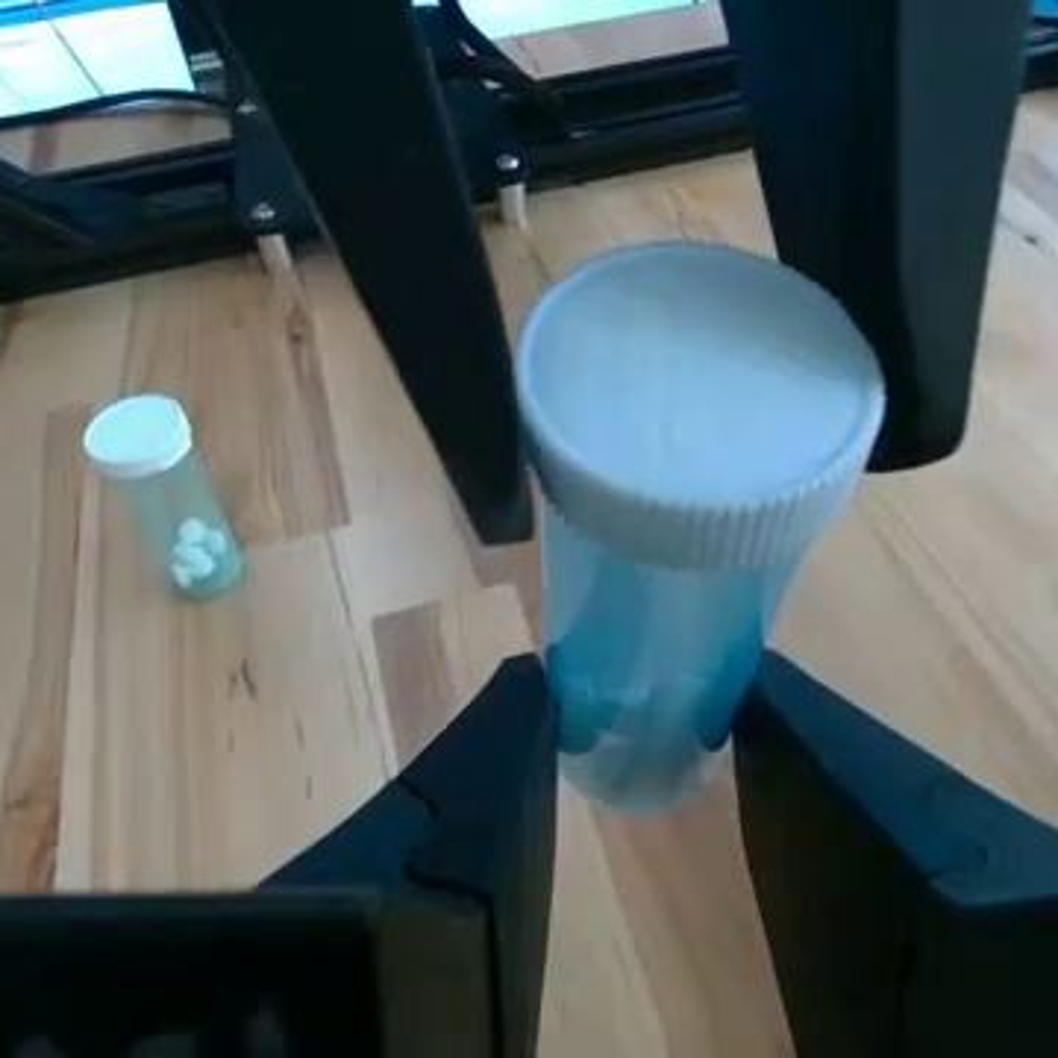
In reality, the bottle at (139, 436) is 0.9 inches wide.
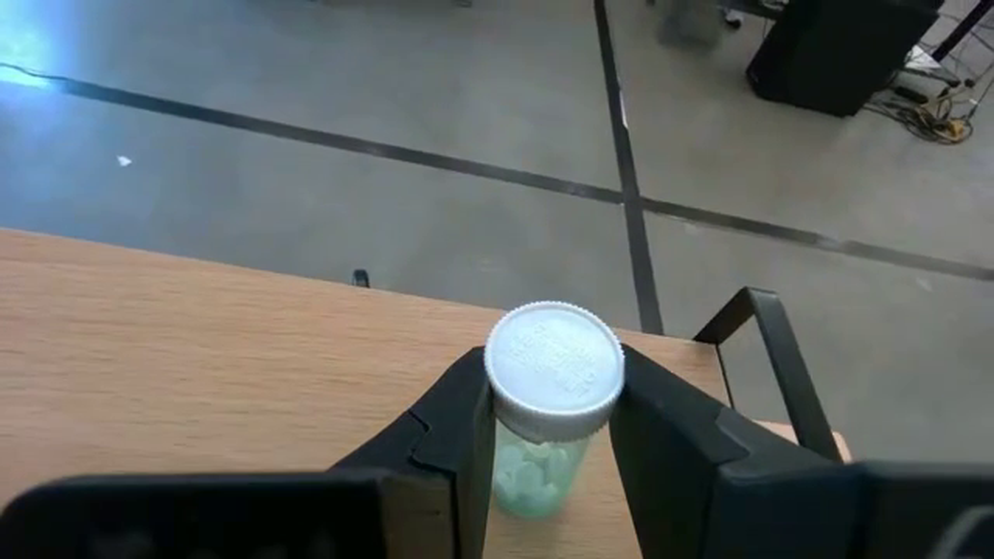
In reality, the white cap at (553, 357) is 1.0 inches wide.
